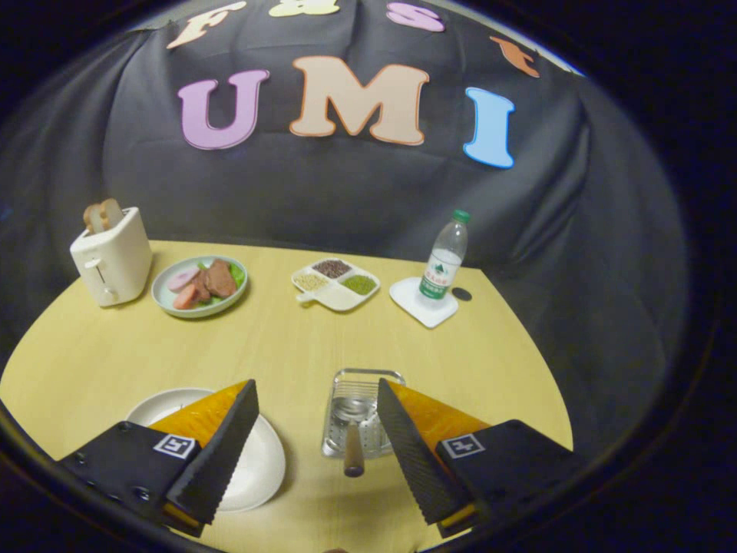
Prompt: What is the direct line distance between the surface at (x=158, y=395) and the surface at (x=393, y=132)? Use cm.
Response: Approx. 78.1 cm.

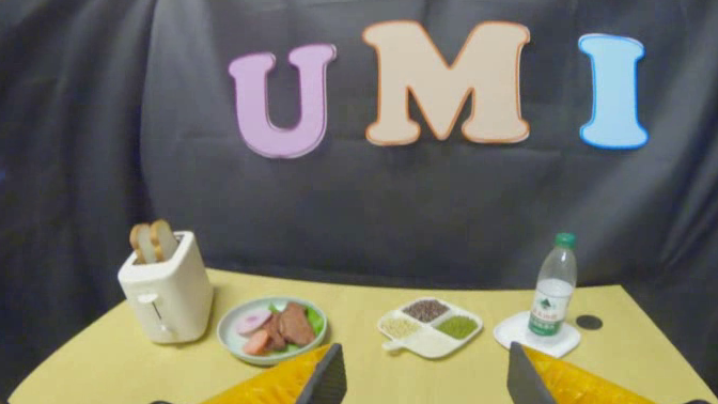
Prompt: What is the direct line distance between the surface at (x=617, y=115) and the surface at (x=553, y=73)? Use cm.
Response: Approx. 17.9 cm.

